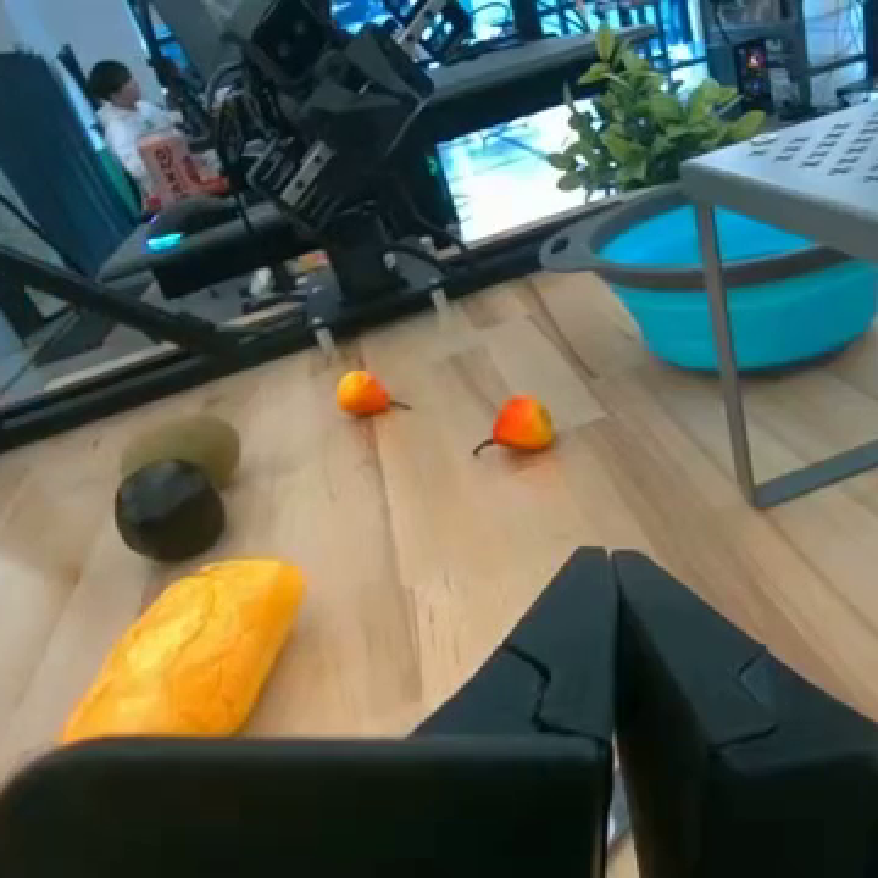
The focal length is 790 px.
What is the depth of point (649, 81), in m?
0.587
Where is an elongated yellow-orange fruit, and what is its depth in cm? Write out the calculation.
Pixel: (191, 659)
Edges: (133, 626), (255, 702)
Size in the image = √((255 - 133)² + (702 - 626)²) = 144 px
Actual size ≈ 5.5 cm
Distance from the camera = focal length × actual size / size in the image = 790 × 5.5 / 144 = 30.2 cm
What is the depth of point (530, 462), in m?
0.439
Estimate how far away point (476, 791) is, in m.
0.034
